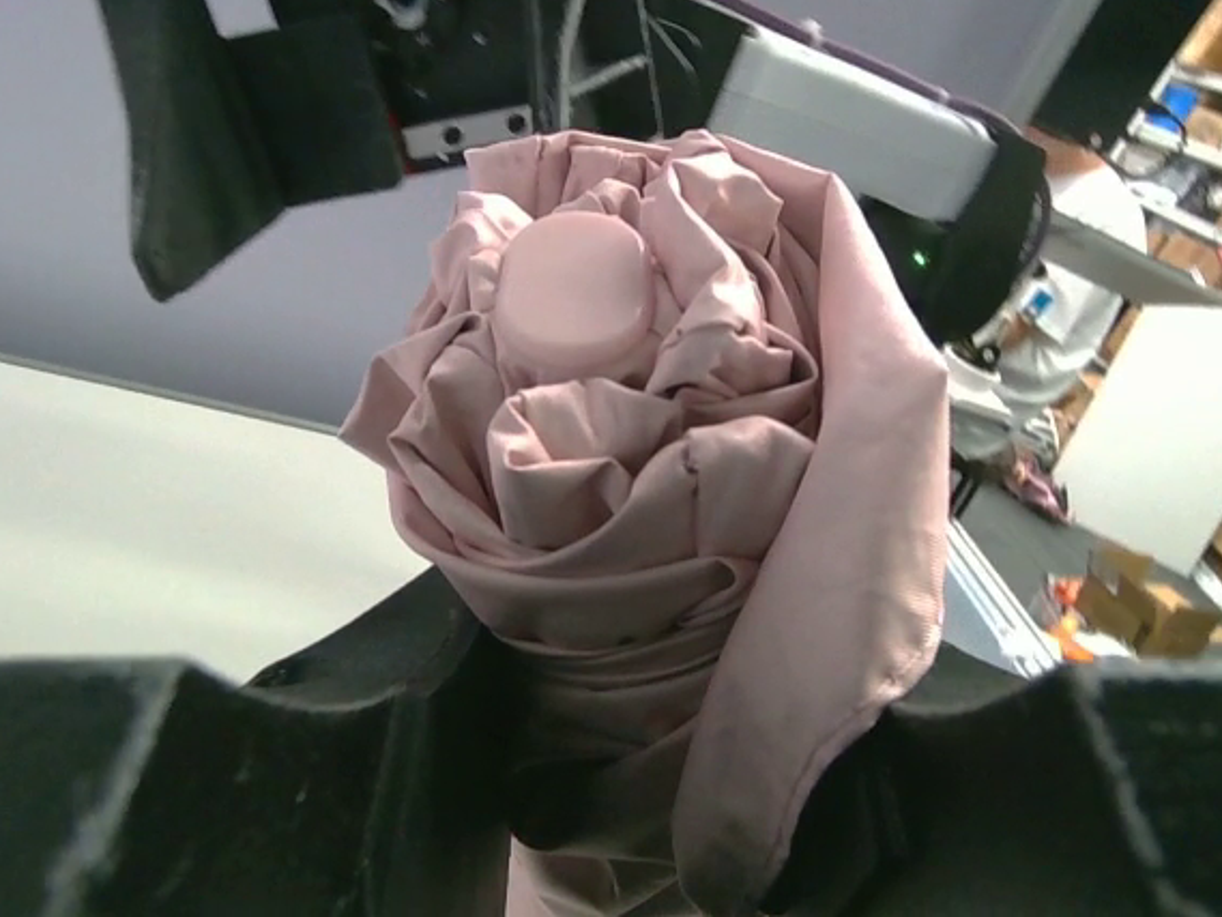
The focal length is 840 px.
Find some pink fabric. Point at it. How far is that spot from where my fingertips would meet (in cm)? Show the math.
Where the fingertips would meet: pixel (643, 508), depth ~ 14.9 cm
Pink fabric: pixel (701, 535), depth ~ 8.0 cm
Ahead = object depth - fingertip depth = 8.0 - 14.9 = -6.9 cm
Right of the fingertips ~ 0.6 cm
Down from the fingertips ~ -0.6 cm
Distance = sqrt(ahead**2 + right**2 + down**2) = sqrt((-6.9)**2 + 0.6**2 + (-0.6)**2) = 7.0 cm
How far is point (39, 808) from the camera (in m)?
0.03
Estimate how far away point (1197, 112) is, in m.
4.32
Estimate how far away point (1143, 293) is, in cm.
109.5
